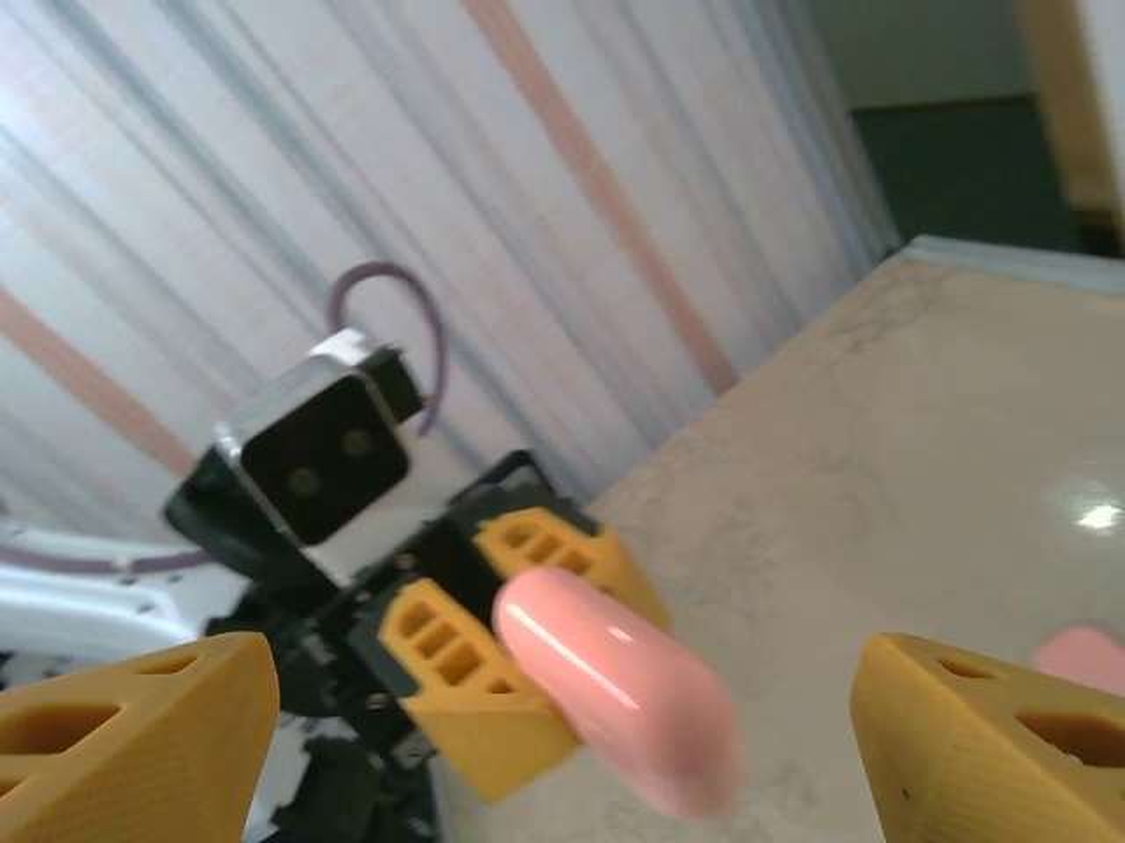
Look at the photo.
**Question:** What's the real length of the pink case @ <642, 701>, longest dimension? A rough figure will do.
**Answer:** approximately 62 mm

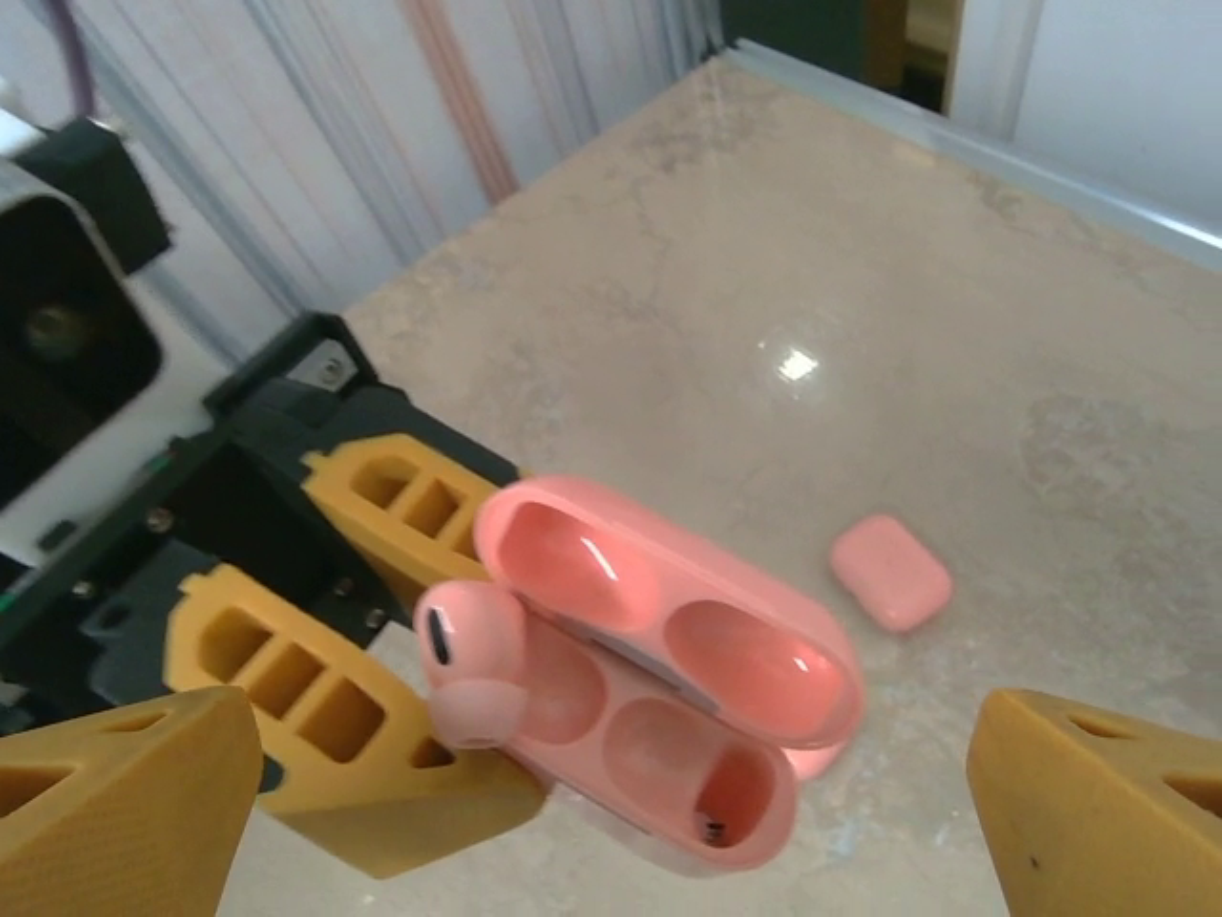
**Question:** What's the real length of the earbud, longest dimension? A rough figure will do.
**Answer:** approximately 23 mm

